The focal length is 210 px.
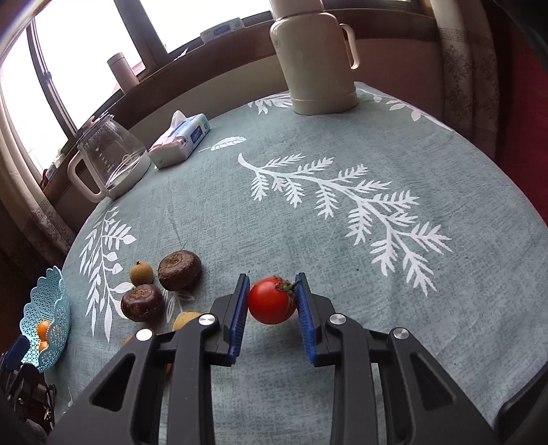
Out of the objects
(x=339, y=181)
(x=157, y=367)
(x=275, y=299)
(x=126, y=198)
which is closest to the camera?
(x=157, y=367)

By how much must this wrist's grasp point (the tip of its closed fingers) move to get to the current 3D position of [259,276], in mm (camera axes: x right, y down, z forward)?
(-11, 2, 30)

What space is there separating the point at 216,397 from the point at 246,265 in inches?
4.25

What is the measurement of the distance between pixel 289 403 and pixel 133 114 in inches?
31.45

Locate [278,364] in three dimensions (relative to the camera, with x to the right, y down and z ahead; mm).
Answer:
(4, 86, 111)

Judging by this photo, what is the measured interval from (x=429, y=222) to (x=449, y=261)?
0.122ft

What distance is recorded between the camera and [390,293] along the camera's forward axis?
11.5 cm

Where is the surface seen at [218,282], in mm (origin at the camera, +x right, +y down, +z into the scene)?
(-44, 46, 166)

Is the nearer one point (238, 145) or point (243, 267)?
point (243, 267)

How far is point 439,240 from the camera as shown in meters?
0.12

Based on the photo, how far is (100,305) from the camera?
0.637 ft

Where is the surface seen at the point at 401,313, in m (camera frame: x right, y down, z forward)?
(0.080, 0.054, 0.105)

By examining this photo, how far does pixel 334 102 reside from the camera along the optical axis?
297 millimetres

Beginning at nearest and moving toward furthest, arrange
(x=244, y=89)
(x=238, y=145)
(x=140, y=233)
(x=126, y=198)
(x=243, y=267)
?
(x=243, y=267) < (x=140, y=233) < (x=238, y=145) < (x=126, y=198) < (x=244, y=89)

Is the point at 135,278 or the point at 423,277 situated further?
the point at 135,278

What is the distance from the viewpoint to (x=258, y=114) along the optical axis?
40.2 centimetres

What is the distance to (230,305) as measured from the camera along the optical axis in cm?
9.2

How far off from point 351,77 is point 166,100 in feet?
1.78

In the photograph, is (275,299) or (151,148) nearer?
(275,299)

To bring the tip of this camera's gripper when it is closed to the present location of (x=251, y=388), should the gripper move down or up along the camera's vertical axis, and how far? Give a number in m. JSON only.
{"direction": "down", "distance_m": 0.066}

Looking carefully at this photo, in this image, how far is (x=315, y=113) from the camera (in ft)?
1.04

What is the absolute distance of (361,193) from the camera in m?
0.18

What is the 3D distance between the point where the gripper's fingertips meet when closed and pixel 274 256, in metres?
0.04

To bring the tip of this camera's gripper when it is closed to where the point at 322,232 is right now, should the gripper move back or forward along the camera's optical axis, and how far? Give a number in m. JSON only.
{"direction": "forward", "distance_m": 0.034}

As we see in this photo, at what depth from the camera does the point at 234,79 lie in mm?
503

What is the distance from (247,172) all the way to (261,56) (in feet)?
1.53

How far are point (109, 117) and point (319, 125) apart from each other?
46.9cm
